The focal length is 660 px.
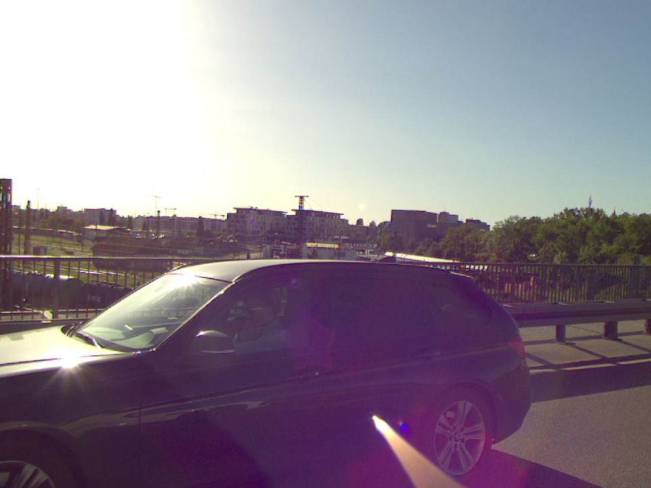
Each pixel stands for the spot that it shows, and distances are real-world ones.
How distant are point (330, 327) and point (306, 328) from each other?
0.50 ft

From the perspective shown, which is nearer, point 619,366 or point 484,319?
point 484,319

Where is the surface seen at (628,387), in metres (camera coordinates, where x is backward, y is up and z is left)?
(-7.47, -1.51, -3.28)

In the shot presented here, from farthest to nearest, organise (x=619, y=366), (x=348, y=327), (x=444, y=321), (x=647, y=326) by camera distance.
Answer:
(x=647, y=326), (x=619, y=366), (x=444, y=321), (x=348, y=327)

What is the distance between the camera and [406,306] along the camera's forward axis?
4.57 metres

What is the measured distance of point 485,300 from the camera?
188 inches

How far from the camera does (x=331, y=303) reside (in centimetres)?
398

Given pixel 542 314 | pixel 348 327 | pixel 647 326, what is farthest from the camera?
pixel 647 326

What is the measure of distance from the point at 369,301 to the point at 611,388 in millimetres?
4087

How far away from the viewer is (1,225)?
2425 centimetres

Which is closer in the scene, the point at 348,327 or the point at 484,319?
the point at 348,327

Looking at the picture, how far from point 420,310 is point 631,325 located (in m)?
9.40

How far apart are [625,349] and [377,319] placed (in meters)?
7.35

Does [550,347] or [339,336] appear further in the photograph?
[550,347]

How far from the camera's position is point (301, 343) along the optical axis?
149 inches

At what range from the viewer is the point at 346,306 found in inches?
176

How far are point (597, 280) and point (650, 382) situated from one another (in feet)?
29.1

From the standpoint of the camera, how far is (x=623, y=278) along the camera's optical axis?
1727cm

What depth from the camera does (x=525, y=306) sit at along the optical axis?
199 inches

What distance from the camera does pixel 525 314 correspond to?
4.95 metres

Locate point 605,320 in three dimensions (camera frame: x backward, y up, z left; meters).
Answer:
(-11.58, -1.24, -4.71)

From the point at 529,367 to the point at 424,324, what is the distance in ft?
3.27

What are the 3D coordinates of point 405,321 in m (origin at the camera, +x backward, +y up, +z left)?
(-4.48, -0.50, -0.53)
